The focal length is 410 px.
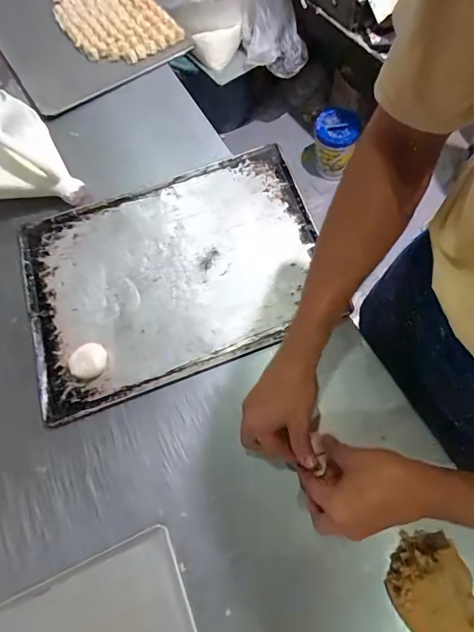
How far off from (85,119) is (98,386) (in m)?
0.527

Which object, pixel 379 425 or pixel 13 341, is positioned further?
pixel 13 341

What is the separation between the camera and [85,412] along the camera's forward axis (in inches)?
24.57

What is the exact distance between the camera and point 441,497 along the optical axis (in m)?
0.386

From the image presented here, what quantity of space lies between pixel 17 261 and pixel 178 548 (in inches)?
19.77

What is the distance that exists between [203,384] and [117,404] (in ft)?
0.403

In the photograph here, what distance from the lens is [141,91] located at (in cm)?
82.1

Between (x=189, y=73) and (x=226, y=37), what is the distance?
7.25 inches

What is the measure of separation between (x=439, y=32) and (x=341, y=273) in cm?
23.1

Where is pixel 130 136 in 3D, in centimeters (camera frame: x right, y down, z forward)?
(-20.6, -35.2, 80.0)

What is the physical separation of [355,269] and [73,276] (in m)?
0.477

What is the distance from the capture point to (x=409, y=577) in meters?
0.478

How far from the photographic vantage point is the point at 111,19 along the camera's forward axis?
34.54 inches

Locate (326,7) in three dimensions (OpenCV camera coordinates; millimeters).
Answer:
(294, -1025, 1246)

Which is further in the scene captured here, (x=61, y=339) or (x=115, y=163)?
(x=115, y=163)

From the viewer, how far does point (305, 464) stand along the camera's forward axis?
50.5 centimetres

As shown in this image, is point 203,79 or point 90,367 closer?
point 90,367

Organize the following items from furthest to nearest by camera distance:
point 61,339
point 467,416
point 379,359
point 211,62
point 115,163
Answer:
point 211,62 → point 115,163 → point 61,339 → point 379,359 → point 467,416

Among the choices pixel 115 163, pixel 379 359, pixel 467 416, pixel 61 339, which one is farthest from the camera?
pixel 115 163

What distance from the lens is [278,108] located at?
1.820m

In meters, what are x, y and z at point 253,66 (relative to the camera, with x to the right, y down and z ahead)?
(0.063, -0.937, 1.458)

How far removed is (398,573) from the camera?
494mm

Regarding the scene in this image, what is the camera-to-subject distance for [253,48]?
1.432m
